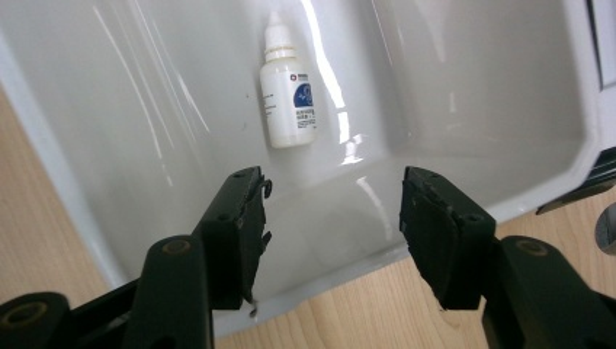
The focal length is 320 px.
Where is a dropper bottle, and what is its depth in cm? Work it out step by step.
Position in the image: (289, 90)
Edges: (261, 82), (307, 76)
Span in pixels = √((307 - 261)² + (82 - 76)²) = 46 px
Real span ≈ 3.0 cm
Distance from the camera = focal length × real span / span in pixels = 320 × 3.0 / 46 = 20.9 cm
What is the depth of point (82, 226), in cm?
9.2
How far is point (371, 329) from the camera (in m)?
0.253
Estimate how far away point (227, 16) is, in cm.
20.6
